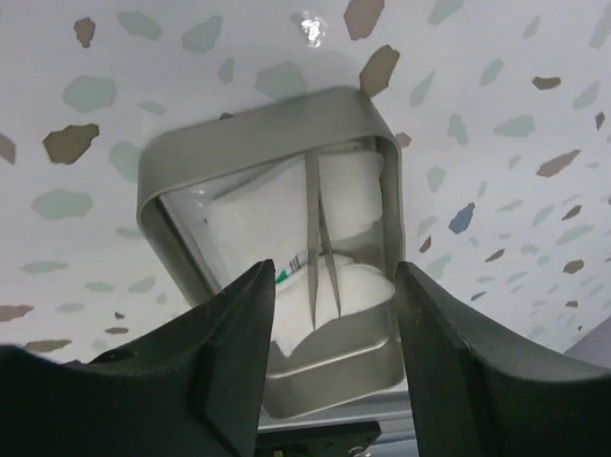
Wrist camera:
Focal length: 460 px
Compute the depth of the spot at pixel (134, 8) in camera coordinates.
5.0 in

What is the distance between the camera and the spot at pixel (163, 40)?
5.3 in

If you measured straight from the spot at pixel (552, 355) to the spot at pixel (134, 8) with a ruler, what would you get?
5.2 in

